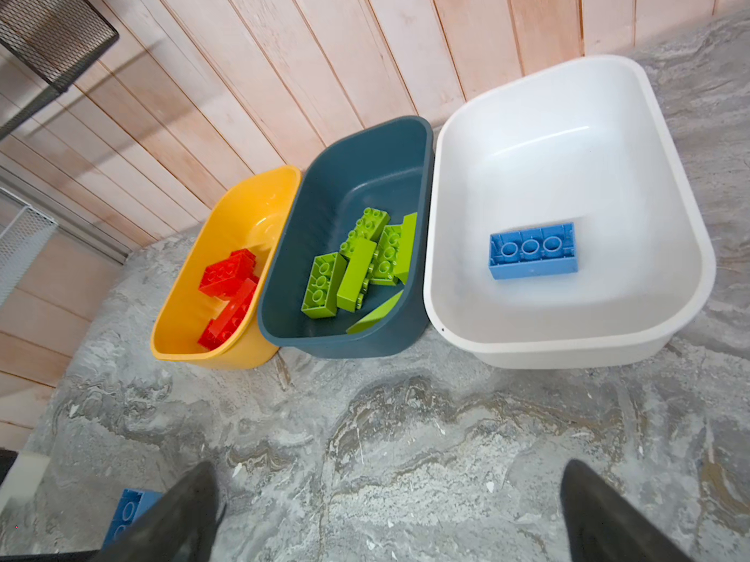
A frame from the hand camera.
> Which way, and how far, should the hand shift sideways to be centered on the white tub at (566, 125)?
That's 16.7 cm to the right.
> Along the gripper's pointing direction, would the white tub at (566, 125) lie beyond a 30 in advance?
no
